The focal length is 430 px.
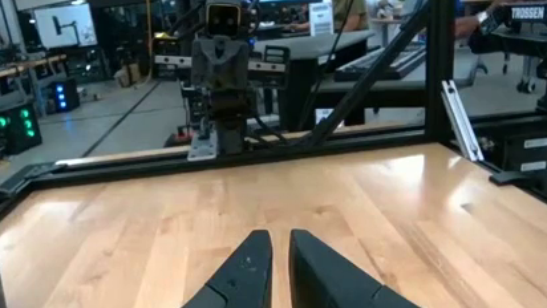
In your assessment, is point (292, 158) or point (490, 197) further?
point (292, 158)

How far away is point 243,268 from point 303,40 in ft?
4.54

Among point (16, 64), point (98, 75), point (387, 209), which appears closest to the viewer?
point (387, 209)

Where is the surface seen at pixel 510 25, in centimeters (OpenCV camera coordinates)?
(42.6, -23.0, 82.4)

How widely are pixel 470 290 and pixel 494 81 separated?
5.84 meters

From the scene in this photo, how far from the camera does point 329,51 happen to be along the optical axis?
43.61 inches

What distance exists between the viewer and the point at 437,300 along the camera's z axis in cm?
36.8

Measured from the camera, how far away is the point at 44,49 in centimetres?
543.7

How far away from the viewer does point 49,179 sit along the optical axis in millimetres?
728

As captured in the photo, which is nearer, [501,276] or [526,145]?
[501,276]

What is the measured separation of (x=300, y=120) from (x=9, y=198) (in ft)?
2.27

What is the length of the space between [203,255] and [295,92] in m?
0.69

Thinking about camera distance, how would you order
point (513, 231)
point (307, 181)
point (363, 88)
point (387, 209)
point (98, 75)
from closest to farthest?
point (513, 231) < point (387, 209) < point (307, 181) < point (363, 88) < point (98, 75)

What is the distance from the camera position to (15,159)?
409.0cm

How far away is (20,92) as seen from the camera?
4956mm

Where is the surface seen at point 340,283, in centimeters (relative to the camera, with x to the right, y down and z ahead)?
(1.2, 2.3, 7.6)

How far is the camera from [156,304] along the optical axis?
0.39 m

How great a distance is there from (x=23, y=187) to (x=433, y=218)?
2.088 ft

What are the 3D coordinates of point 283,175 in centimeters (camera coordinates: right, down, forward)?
(1.4, 3.5, 68.3)

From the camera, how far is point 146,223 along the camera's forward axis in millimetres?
561

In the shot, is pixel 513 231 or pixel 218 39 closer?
pixel 513 231

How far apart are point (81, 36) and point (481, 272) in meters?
6.08

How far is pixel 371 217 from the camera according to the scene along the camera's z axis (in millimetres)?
529
